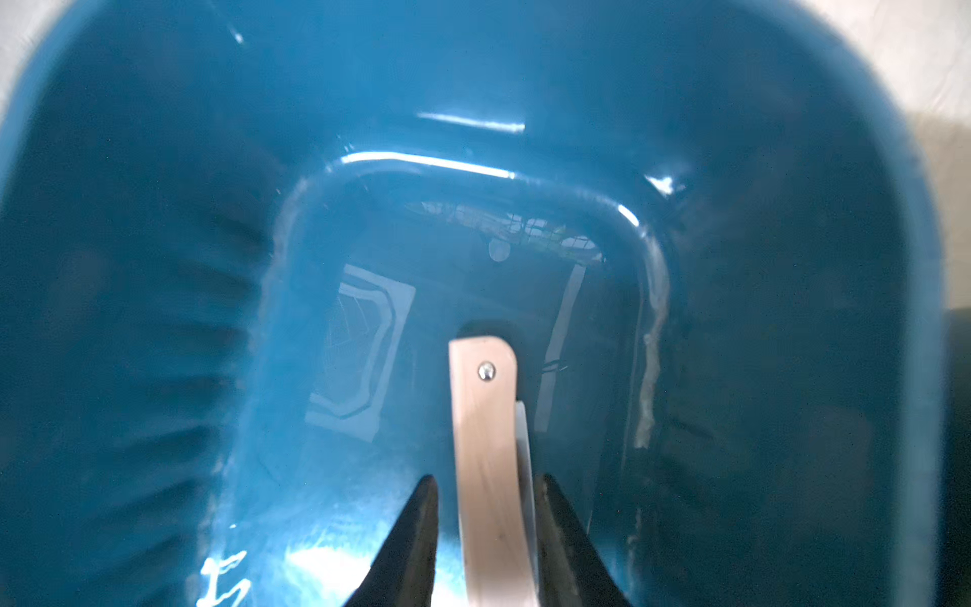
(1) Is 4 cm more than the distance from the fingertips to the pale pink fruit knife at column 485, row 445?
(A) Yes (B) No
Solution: A
